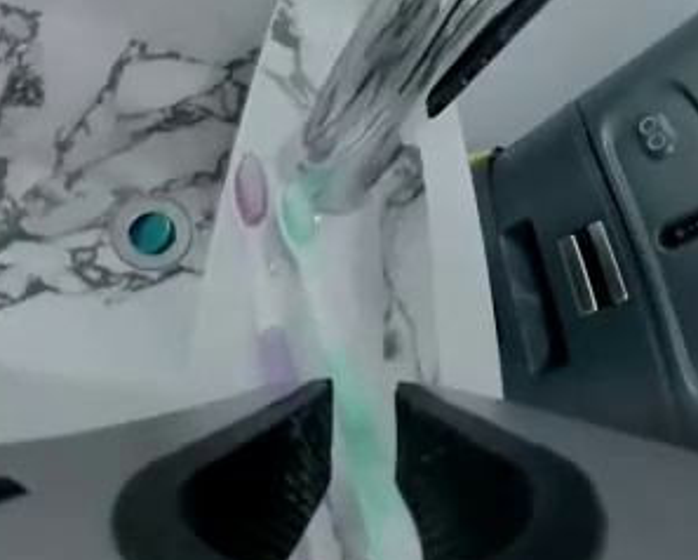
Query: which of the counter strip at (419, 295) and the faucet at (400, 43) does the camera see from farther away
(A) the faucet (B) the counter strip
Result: B
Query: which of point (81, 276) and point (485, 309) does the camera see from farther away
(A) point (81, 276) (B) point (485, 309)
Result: A
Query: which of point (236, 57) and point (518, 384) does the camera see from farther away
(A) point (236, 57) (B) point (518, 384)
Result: B
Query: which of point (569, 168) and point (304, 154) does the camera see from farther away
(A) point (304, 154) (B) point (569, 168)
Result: B
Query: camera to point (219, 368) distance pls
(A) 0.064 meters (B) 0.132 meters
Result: B
